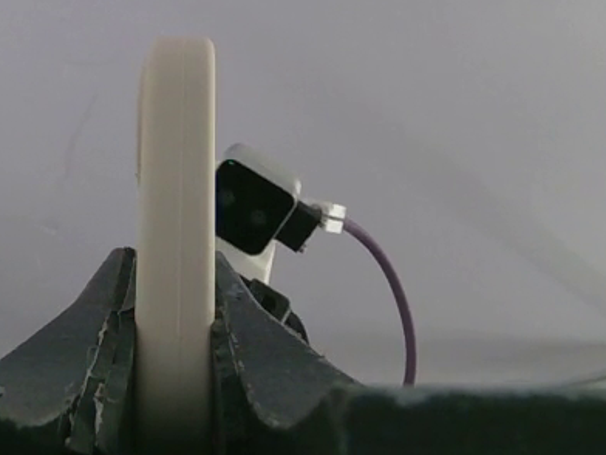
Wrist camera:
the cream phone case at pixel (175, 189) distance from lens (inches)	4
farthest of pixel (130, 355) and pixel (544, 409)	pixel (130, 355)
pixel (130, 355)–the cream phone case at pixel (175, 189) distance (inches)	1
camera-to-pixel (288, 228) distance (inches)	13
